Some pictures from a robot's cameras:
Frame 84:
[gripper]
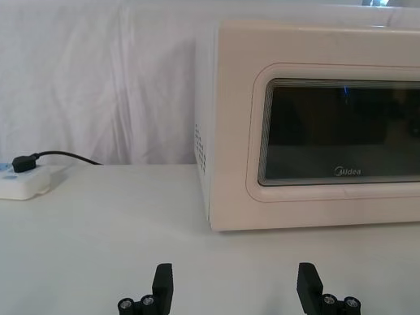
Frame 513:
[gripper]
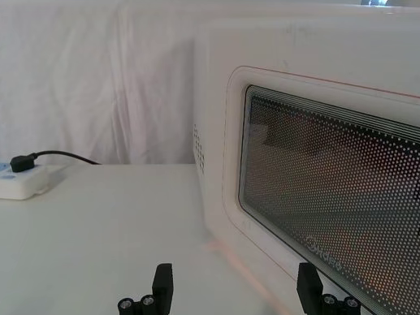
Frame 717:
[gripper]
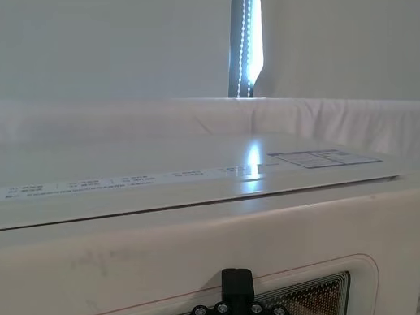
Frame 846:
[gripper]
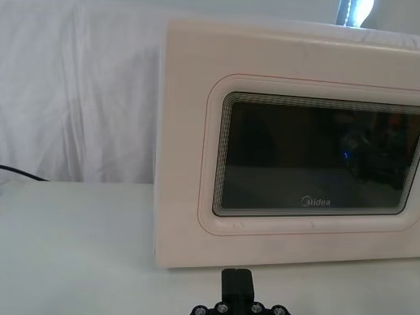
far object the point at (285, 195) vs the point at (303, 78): The point at (285, 195).
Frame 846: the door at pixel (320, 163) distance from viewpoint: 0.33 m.
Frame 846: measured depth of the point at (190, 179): 0.30 m.
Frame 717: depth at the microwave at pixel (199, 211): 0.18 m.
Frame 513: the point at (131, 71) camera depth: 0.63 m.
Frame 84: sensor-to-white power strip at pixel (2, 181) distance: 0.48 m.
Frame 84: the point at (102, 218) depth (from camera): 0.44 m.
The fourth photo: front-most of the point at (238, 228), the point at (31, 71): The point at (238, 228).
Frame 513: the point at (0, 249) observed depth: 0.37 m.
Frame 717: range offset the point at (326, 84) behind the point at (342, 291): 0.63 m.
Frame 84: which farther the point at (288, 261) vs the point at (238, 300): The point at (288, 261).
